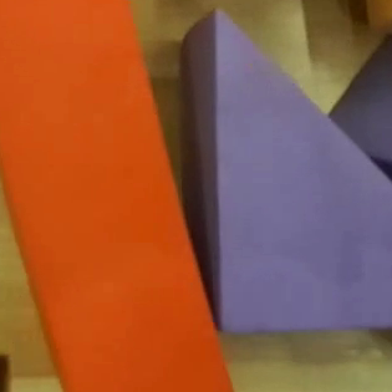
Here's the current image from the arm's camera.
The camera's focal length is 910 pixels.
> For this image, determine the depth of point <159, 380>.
The depth is 204 millimeters.
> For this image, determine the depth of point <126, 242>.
The depth is 205 millimeters.
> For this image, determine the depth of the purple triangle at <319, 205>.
The depth is 215 millimeters.
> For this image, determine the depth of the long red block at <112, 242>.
The depth is 204 millimeters.
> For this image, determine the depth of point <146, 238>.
The depth is 206 millimeters.
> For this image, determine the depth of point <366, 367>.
The depth is 252 millimeters.
